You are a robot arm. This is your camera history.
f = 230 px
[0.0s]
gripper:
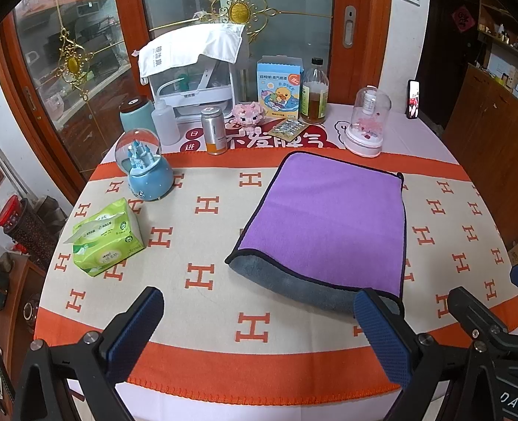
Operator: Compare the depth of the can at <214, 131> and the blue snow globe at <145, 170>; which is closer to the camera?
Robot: Looks like the blue snow globe.
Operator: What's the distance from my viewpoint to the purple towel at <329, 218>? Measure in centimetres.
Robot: I'd estimate 40.8 cm.
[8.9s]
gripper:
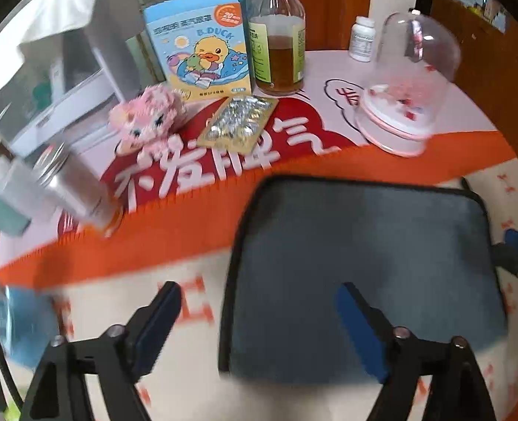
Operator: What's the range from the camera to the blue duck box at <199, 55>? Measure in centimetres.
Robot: Depth: 24.8 cm.
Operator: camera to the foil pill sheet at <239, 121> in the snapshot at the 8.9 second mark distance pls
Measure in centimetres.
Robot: 27.4 cm from the camera.
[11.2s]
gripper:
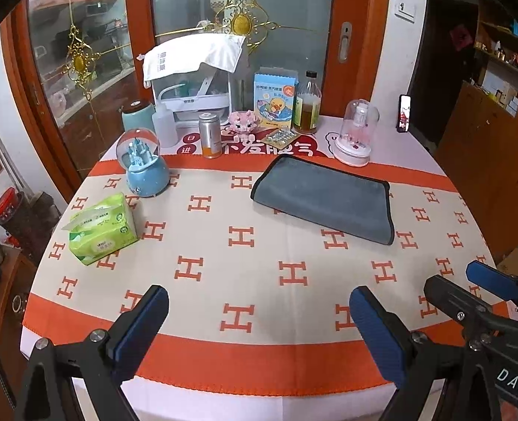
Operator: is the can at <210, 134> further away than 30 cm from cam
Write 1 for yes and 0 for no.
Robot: 1
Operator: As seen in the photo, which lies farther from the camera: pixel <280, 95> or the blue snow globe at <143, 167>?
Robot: The more distant is pixel <280, 95>.
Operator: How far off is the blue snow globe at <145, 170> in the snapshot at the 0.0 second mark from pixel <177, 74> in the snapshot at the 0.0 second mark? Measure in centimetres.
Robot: Estimated: 35.7 cm.
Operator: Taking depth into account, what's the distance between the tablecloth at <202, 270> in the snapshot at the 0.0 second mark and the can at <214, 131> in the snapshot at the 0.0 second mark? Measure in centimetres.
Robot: About 31.4 cm, straight-line.
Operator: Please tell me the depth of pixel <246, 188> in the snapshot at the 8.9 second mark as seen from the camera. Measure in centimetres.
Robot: It's 23.0 cm away.
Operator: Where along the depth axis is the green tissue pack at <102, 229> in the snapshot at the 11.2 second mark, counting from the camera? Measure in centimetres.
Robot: Its depth is about 33.9 cm.
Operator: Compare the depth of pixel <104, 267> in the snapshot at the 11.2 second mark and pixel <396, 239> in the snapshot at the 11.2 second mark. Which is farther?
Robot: Pixel <396, 239> in the snapshot at the 11.2 second mark, I'd say.
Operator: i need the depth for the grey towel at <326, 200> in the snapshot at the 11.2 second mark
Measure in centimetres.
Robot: Roughly 46.1 cm.
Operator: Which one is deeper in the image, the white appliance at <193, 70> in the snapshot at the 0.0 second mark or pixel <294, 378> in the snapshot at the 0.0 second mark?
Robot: That's the white appliance at <193, 70> in the snapshot at the 0.0 second mark.
